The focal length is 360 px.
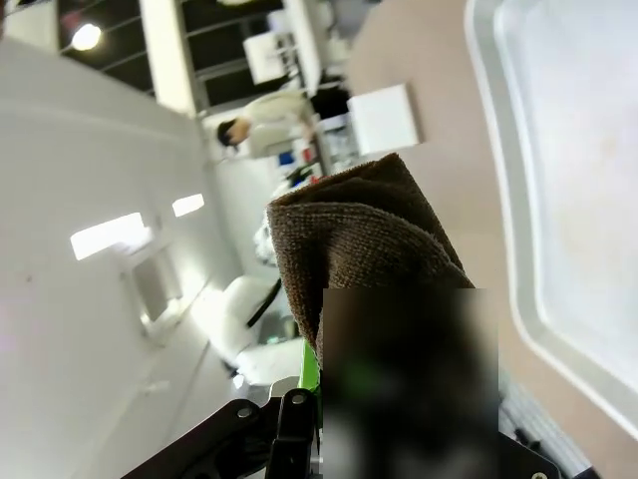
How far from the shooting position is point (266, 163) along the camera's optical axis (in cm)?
560.9

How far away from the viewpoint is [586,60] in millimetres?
183

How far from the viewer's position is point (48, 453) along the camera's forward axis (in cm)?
126.5

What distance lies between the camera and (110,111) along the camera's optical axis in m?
2.708

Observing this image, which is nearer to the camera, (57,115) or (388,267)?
(388,267)

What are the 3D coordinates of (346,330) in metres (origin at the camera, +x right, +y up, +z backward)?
(0.008, -0.024, -0.103)

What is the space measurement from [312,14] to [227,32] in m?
4.345

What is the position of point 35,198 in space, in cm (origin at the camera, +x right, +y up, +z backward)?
(-168.4, 28.7, -167.7)

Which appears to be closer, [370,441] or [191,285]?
[370,441]

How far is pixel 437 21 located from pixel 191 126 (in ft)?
17.458

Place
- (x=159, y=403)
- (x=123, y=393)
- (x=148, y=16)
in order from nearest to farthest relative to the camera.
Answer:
(x=123, y=393) < (x=159, y=403) < (x=148, y=16)

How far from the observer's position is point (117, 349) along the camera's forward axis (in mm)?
2205

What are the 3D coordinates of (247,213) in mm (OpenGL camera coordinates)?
(-1139, 534, -5742)

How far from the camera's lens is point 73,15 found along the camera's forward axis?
13.371 ft

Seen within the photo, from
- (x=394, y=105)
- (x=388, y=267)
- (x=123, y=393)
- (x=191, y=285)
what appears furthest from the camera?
(x=191, y=285)

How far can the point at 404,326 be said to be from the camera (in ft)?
0.326

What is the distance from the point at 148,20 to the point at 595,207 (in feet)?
20.424

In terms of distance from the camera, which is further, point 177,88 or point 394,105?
point 177,88

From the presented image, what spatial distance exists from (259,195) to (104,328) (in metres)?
3.855

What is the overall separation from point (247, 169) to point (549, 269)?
5.614m

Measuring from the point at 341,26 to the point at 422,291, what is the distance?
14.012 ft

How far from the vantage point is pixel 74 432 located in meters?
1.520

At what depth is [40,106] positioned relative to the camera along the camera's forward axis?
1747mm
